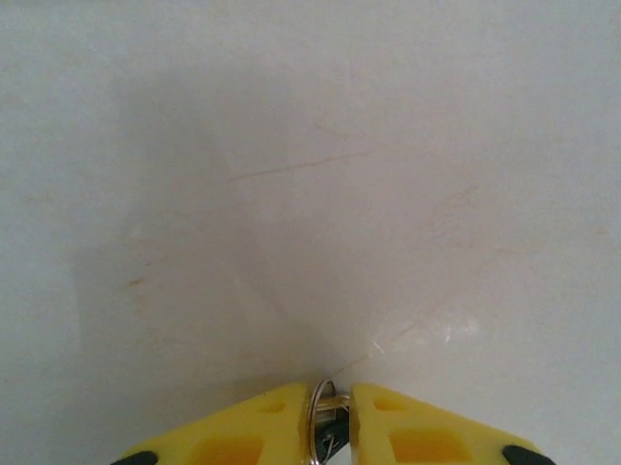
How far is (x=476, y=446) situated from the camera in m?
0.062

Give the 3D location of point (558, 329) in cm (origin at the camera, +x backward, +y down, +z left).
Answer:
(-10.9, 2.5, -6.4)

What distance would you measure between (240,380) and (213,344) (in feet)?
0.035

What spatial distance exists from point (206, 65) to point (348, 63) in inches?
1.02

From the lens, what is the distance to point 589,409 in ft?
0.387

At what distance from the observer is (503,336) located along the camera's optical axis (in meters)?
0.105

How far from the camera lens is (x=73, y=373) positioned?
0.275 feet

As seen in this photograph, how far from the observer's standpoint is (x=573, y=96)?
9.4 centimetres

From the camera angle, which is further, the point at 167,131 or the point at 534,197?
the point at 534,197

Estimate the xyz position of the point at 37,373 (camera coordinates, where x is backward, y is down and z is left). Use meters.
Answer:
(-0.082, 0.027, 0.052)

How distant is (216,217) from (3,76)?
4.0 centimetres

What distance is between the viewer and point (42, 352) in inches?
3.21

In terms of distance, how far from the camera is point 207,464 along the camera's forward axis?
2.55 inches

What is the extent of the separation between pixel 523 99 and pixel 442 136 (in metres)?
0.020

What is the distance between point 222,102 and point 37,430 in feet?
0.240

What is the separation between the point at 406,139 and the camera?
0.288 feet

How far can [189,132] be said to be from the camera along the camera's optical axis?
7.9cm

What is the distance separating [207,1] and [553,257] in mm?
93

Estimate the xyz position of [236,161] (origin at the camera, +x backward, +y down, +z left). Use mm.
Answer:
(-82, -13, 14)

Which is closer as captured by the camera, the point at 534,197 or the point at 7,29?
the point at 7,29
